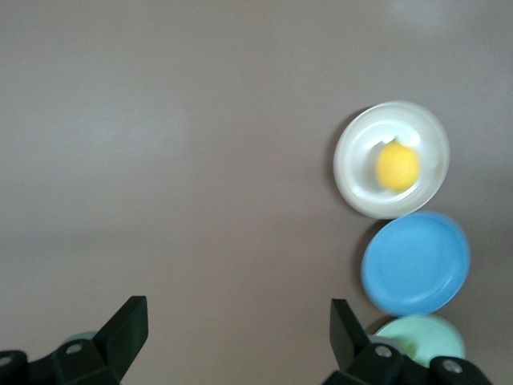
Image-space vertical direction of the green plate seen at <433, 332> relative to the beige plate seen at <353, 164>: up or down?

down

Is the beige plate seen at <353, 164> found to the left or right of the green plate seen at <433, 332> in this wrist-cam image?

left

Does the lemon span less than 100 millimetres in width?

yes

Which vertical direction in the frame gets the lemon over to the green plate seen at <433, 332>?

down

